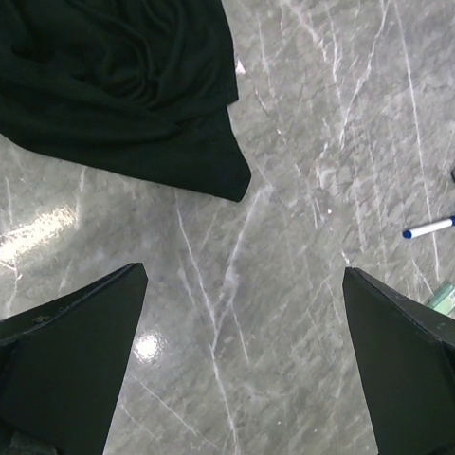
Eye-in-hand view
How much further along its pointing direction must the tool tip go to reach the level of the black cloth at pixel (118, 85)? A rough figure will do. 0.16m
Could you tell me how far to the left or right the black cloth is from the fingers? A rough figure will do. left by 0.10m
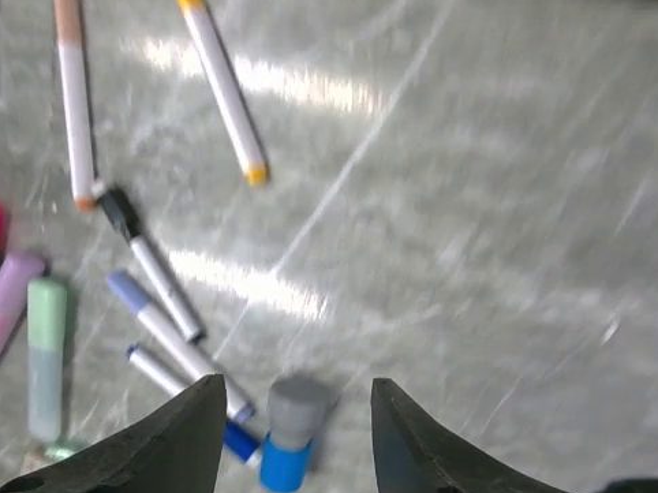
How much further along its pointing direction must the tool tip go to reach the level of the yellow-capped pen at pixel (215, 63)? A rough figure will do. 0.20m
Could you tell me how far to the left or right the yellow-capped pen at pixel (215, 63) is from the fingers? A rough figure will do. left by 0.05m
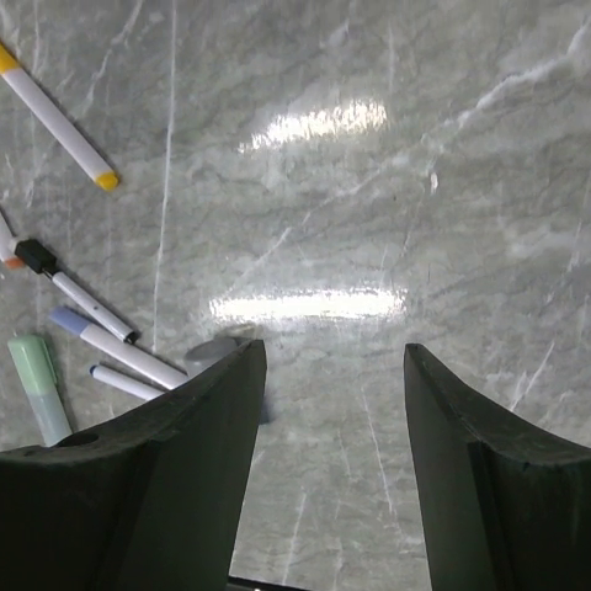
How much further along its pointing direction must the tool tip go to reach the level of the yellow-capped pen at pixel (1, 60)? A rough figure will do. 0.21m
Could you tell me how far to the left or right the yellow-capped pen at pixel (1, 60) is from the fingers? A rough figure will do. left by 0.21m
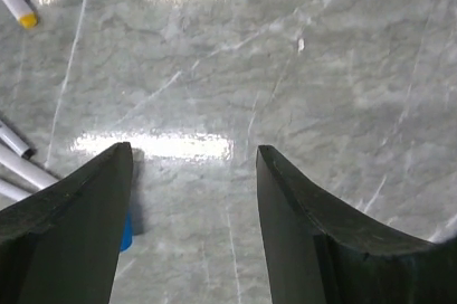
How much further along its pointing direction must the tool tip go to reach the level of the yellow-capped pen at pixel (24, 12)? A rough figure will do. 0.17m
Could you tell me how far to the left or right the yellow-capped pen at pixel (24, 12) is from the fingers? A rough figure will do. left by 0.13m
